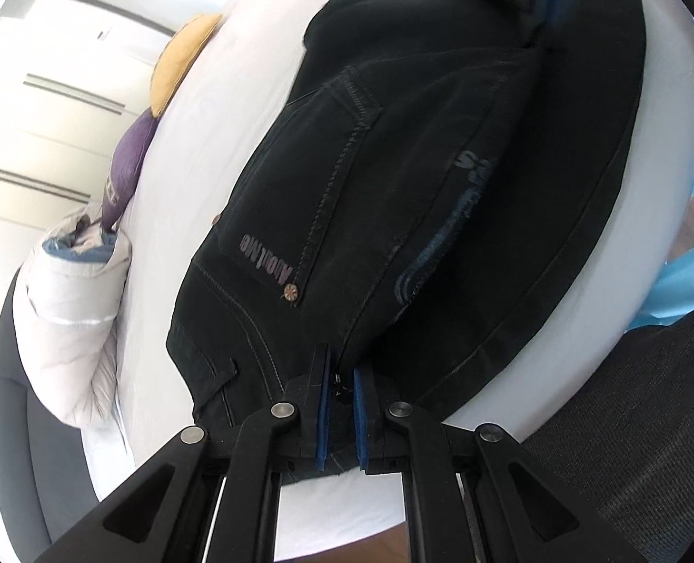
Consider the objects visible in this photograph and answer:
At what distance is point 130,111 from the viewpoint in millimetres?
1736

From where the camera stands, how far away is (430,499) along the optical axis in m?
0.048

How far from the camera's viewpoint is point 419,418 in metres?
0.077

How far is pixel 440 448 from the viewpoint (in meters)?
0.064

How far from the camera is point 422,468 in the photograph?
0.190 ft

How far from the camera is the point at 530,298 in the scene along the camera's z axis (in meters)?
0.109

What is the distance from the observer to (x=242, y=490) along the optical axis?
4.9 centimetres

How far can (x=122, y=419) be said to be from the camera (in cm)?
65.2
